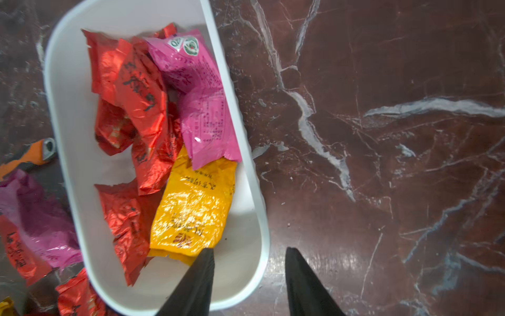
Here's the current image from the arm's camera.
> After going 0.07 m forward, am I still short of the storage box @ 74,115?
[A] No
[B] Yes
[B]
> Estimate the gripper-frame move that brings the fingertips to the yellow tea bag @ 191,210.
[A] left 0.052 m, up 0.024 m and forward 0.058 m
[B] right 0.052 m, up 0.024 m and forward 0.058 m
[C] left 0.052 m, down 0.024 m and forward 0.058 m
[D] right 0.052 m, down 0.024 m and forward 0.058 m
[C]
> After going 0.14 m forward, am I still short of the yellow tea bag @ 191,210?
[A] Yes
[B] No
[B]
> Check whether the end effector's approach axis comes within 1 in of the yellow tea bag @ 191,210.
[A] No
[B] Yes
[A]
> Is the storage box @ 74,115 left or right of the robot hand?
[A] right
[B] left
[B]
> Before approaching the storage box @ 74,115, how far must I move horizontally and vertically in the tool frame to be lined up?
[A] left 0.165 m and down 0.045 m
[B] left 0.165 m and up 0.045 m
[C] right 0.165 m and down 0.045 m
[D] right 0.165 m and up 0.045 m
[B]
